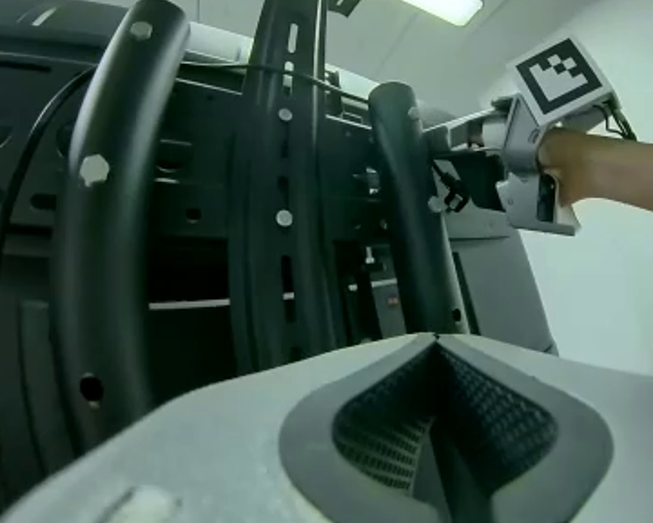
Of pixel (430, 115) and pixel (550, 209), the more remote from the camera is pixel (430, 115).
Of pixel (380, 86) and pixel (508, 260), the more remote from the camera is pixel (508, 260).
Looking through the camera, the curved stand bar at (407, 215) is about 8.2 inches away.
From the viewpoint of this photo, pixel (263, 202) is 7.7 inches away.
The z-distance from the camera to pixel (608, 102) is 4.1 inches.
Between the curved stand bar at (407, 215) and pixel (550, 209), the distance is 4.6 inches.
Looking through the camera, pixel (506, 173) is about 7.3 inches away.
The distance of pixel (508, 260) from pixel (430, 115) is about 13.6 inches.
